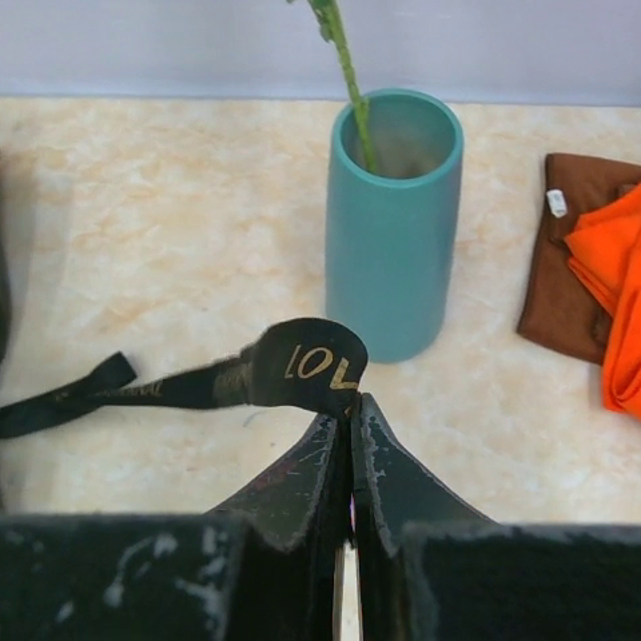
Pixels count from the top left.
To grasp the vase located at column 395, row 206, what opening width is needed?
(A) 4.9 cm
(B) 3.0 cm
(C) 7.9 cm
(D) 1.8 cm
(C) 7.9 cm
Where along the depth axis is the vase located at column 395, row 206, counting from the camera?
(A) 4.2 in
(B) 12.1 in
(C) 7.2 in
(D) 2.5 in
(B) 12.1 in
